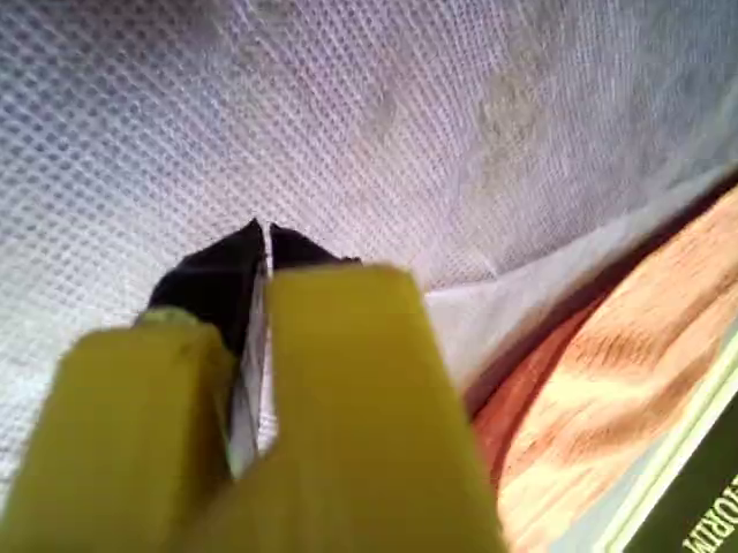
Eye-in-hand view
<question>Need the farther of the spot at pixel (362, 66) and the spot at pixel (723, 459) from the camera. Tell me briefly.</question>
<answer>I think the spot at pixel (723, 459).</answer>
<question>Need the farther of the spot at pixel (173, 110) and the spot at pixel (724, 512) from the camera. Tell me briefly.</question>
<answer>I think the spot at pixel (724, 512).</answer>
<question>how far is the spot at pixel (173, 110) from the spot at pixel (233, 29) in real life
Tell me briefly.</question>
<answer>Looks like 13 mm.</answer>
<question>In the actual world, the spot at pixel (723, 459) is how far from the spot at pixel (128, 151)? Tell me briefly.</question>
<answer>Roughly 686 mm.</answer>
